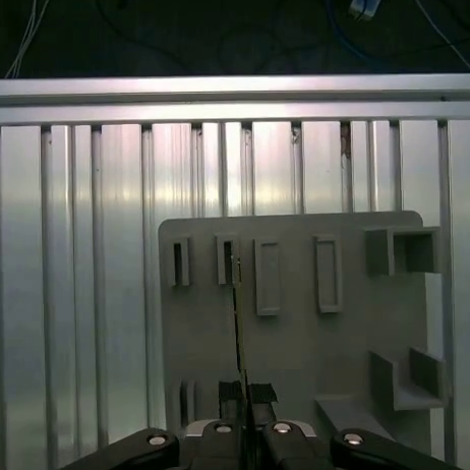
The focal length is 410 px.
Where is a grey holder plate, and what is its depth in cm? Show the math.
Position in the image: (334, 282)
Edges: (163, 338), (425, 330)
Size in the image = √((425 - 163)² + (338 - 330)²) = 262 px
Real size ≈ 20.4 cm
Distance from the camera = focal length × real size / size in the image = 410 × 20.4 / 262 = 31.9 cm
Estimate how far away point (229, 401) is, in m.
0.15
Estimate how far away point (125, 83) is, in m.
0.32
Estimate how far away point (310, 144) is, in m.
0.32
